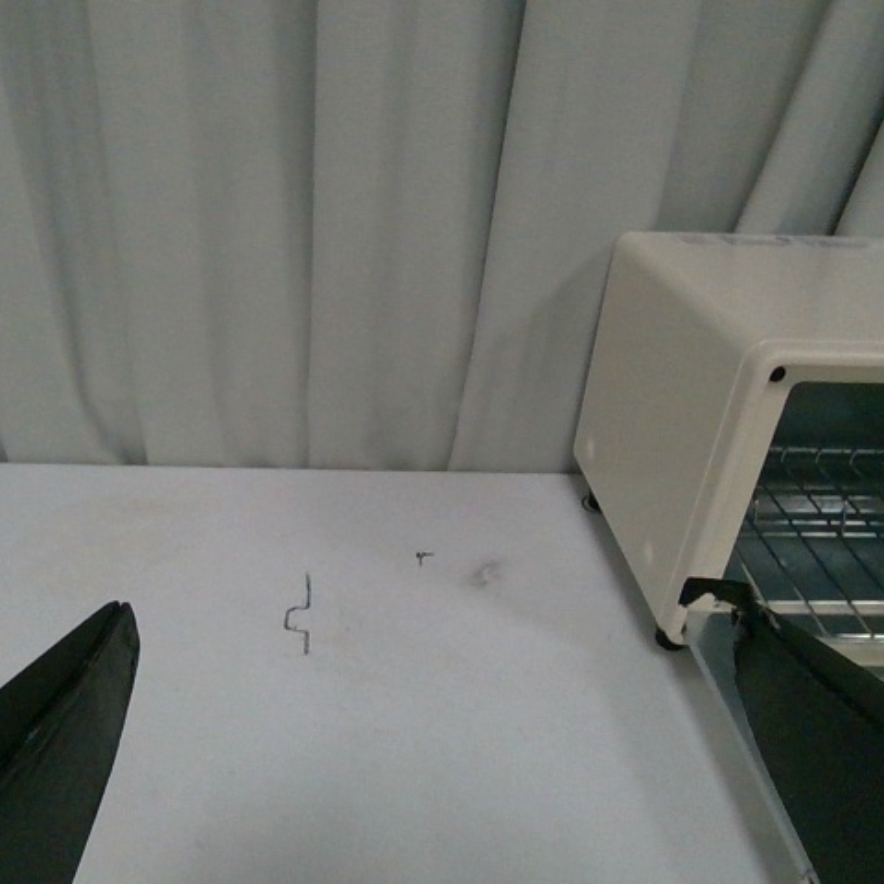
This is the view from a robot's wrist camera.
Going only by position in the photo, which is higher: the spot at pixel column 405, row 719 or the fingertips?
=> The fingertips
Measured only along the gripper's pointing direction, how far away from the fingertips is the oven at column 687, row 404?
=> 10.5 in
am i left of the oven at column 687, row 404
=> Yes
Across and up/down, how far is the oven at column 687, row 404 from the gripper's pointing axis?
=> 6.5 in to the right and 3.9 in down
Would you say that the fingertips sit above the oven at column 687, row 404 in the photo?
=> No
